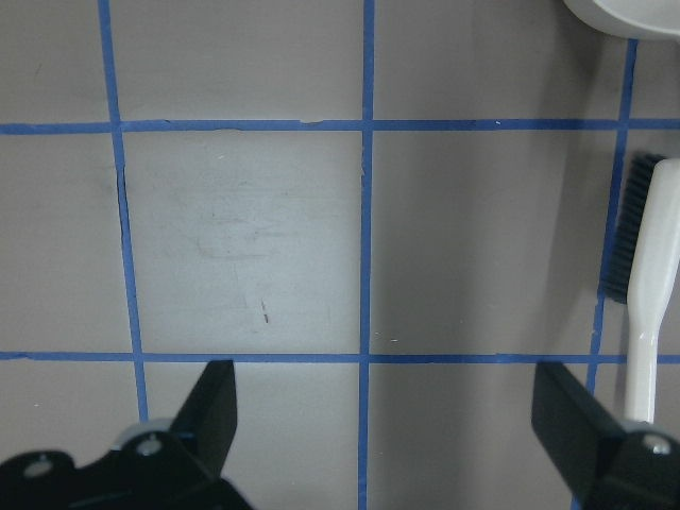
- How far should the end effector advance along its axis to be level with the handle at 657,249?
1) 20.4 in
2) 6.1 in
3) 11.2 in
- 3
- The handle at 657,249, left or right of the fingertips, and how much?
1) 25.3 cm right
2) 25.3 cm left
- 1
